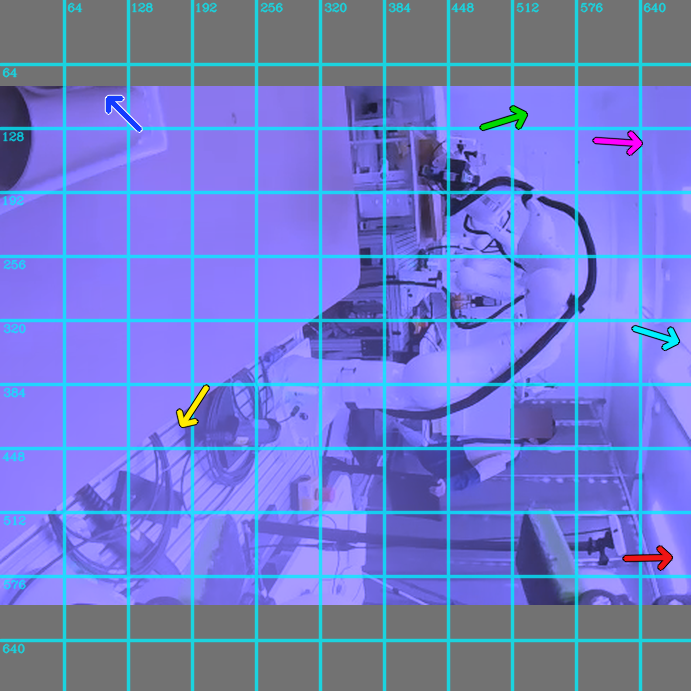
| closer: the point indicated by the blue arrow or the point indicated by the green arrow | The point indicated by the blue arrow. |
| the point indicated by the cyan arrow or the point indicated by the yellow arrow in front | The point indicated by the yellow arrow. |
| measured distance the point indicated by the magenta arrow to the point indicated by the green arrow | 3.1 feet. |
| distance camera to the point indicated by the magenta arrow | 10.6 feet. |
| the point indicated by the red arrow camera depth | 9.6 feet. |
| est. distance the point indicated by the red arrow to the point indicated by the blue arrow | 13.0 feet. |
